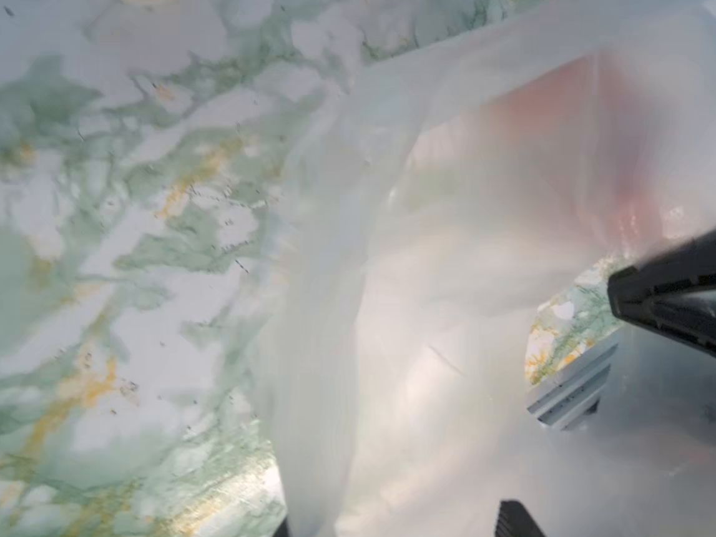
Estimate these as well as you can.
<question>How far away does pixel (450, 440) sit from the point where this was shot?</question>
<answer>368 millimetres</answer>
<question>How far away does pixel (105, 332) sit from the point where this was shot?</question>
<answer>281 millimetres</answer>
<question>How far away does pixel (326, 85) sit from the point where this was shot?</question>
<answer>335 millimetres</answer>
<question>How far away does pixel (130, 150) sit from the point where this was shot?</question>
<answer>288 millimetres</answer>
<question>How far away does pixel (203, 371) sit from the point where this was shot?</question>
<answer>300 millimetres</answer>
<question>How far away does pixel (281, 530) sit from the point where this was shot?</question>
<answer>82 millimetres</answer>
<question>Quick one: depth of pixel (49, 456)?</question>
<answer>269 millimetres</answer>
